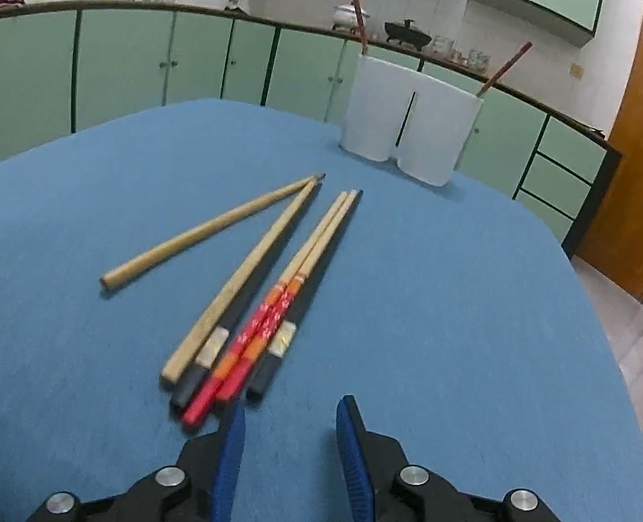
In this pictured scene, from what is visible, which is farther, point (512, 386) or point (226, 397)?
point (512, 386)

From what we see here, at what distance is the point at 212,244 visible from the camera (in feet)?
0.67

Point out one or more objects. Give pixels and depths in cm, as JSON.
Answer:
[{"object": "white two-cup holder", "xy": [411, 117], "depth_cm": 40.7}, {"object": "blue table", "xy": [471, 323], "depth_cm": 20.7}]

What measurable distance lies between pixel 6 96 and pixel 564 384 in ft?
5.16

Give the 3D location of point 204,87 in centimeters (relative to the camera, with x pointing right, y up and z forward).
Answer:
(-60.0, 95.4, 177.5)

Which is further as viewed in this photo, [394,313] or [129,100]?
[129,100]

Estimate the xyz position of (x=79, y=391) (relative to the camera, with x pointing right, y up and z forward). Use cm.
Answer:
(-8.7, -4.5, 10.7)

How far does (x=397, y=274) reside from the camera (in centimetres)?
22.9

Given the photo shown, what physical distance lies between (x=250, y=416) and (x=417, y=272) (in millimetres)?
154

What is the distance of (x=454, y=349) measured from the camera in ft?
0.60

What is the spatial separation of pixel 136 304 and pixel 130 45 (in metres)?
1.62

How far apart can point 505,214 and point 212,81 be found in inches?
72.88

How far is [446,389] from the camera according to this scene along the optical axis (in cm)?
15.7

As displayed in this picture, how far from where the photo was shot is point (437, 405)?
0.15 m

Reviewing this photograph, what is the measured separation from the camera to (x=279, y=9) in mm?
2486

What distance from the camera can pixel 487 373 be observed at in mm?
174

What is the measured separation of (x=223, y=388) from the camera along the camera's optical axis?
122 millimetres

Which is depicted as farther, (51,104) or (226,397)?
(51,104)
